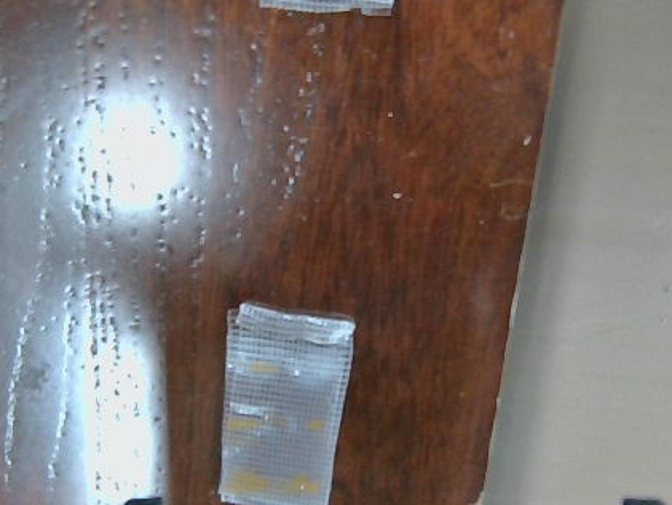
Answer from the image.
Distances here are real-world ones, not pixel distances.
1. how far apart the spot at (x=411, y=489) and the spot at (x=79, y=497)
9.8 cm
2. how far apart the spot at (x=166, y=345) and the spot at (x=29, y=496)
6.6 cm
3. how far apart the spot at (x=390, y=395) and the spot at (x=66, y=381)
9.1 cm
4. Along the viewing direction, how far away is the spot at (x=594, y=222)?
40.4 cm
5. In this image, is the spot at (x=390, y=395) over 8 cm away from the camera?
Yep
6. So how far away from us is the spot at (x=29, y=496) in this picture?
21.6 cm
7. Please tell me the depth of the spot at (x=411, y=489) as seen from the camera.
21.4 cm
